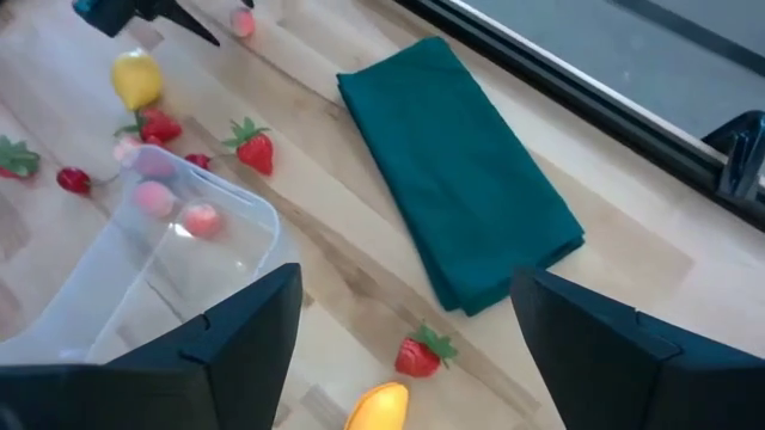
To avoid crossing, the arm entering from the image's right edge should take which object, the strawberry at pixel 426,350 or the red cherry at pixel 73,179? the strawberry
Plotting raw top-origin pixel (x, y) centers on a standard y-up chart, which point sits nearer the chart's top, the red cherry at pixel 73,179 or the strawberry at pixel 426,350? the strawberry
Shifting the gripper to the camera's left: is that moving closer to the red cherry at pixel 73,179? yes
